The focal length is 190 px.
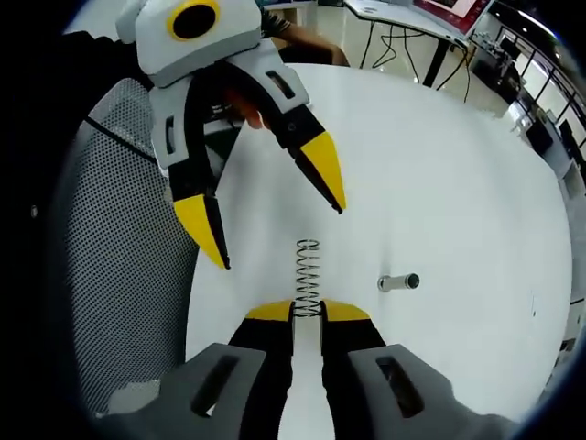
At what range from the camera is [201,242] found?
3.98 inches

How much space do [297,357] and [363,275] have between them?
0.339 ft

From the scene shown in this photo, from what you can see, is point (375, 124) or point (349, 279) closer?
point (349, 279)

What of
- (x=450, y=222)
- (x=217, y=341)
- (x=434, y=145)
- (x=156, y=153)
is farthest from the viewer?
(x=434, y=145)

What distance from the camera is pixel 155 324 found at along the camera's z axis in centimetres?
15.0

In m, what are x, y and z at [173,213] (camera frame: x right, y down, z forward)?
(-0.143, -0.005, 0.185)

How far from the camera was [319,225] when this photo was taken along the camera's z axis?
0.645 feet

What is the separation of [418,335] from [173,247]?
0.942 ft

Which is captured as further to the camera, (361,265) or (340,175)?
(361,265)

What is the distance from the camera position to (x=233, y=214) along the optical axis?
20.6cm

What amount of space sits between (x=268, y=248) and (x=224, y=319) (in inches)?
3.46

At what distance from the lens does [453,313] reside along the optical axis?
0.150m

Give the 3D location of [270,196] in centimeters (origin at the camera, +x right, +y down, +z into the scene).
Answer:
(-3.3, -2.3, 21.1)

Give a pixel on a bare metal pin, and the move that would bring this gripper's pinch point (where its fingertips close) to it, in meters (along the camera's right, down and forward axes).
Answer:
(398, 283), offset (0.073, -0.010, 0.006)

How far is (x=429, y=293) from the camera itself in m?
0.163

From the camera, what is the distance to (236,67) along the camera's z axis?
9.0cm

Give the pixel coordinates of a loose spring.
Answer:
(307, 266)

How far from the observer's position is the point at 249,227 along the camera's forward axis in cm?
20.0

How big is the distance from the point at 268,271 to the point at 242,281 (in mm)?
29
